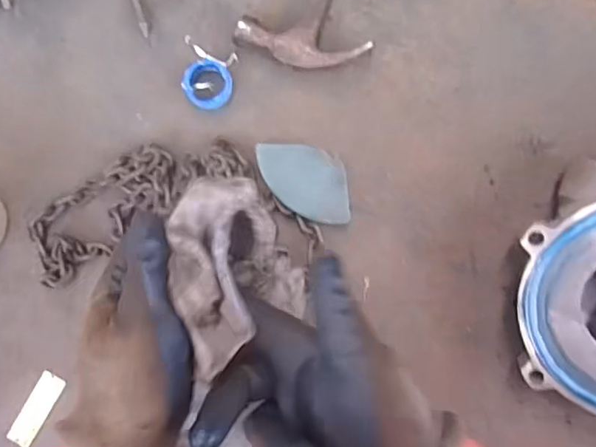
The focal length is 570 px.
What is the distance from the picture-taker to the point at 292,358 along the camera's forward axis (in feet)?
1.16

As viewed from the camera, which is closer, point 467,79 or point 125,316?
point 125,316

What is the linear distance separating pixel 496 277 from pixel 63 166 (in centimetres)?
46.3

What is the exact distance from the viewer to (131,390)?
0.31 meters

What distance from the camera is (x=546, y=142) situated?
57.9 cm

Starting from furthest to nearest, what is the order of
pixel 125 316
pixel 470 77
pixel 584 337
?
pixel 470 77, pixel 584 337, pixel 125 316

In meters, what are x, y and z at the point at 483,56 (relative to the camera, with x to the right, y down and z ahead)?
(0.185, -0.168, 0.578)

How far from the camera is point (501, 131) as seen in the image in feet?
1.91

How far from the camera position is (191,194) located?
342 mm

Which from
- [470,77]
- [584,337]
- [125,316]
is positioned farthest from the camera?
[470,77]

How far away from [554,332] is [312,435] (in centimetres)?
28.5

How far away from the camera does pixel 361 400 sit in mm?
311

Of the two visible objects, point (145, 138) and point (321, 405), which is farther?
point (145, 138)

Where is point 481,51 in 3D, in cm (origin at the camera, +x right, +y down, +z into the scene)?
(18.3, -17.4, 57.9)

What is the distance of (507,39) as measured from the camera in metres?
0.58

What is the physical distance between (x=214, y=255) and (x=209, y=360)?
61mm

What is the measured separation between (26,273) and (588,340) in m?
0.55

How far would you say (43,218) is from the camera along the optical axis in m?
0.59

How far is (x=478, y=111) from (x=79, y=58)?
418 mm

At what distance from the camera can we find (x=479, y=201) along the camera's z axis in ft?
1.92

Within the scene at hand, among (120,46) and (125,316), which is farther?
(120,46)

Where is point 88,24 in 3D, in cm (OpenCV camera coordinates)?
(-22.3, -21.1, 58.6)

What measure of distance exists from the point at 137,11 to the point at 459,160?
36.7 cm
